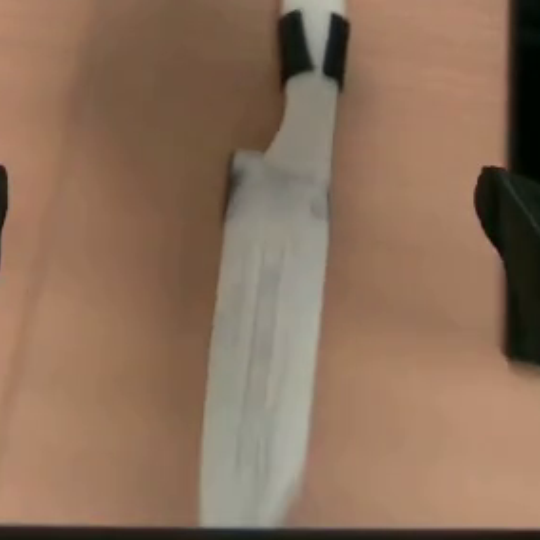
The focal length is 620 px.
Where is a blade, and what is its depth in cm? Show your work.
Pixel: (276, 217)
Endpoints: (226, 223), (328, 233)
Apparent size = sqrt((328 - 226)^2 + (233 - 223)^2) = 102 px
Real size ≈ 4.3 cm
Depth = focal length * real size / apparent size = 620 * 4.3 / 102 = 26.1 cm
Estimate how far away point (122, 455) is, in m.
0.247
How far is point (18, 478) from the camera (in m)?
0.245
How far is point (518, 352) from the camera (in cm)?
25.8
